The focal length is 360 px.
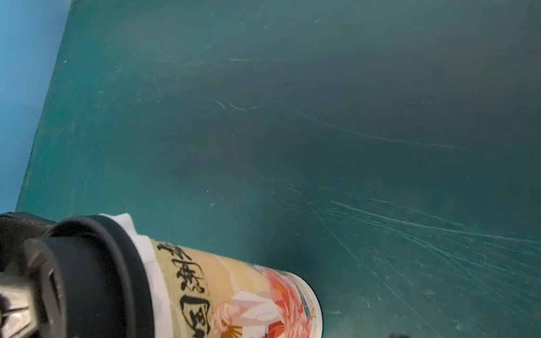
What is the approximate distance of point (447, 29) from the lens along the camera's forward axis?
26.7cm

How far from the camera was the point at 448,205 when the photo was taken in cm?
23.7

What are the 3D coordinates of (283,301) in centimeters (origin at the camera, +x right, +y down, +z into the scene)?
(0.6, 7.1, 20.5)

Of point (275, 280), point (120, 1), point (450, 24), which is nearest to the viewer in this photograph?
point (275, 280)

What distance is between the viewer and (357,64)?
292mm

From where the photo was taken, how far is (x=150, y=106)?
0.405 m

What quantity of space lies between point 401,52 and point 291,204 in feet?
0.436

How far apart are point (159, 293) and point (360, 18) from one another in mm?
260

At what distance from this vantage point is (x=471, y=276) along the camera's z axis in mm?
221

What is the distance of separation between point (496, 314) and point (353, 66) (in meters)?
0.180

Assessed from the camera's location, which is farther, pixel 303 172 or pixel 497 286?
pixel 303 172

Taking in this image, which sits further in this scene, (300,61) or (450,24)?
(300,61)

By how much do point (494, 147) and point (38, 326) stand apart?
255 mm

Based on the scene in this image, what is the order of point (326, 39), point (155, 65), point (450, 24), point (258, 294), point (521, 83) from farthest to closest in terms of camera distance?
point (155, 65), point (326, 39), point (450, 24), point (521, 83), point (258, 294)

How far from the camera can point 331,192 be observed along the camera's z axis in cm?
27.3

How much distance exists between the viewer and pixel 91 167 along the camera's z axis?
0.435m

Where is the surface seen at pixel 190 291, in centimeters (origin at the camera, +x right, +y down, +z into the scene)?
(-3.4, 4.7, 14.3)

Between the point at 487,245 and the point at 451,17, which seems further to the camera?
the point at 451,17

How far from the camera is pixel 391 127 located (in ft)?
0.873

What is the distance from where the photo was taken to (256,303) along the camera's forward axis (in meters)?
0.179

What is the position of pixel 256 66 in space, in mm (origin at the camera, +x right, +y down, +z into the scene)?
(-16, -91, 342)

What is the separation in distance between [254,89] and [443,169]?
0.558 ft

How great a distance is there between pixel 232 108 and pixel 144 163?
12.3 cm
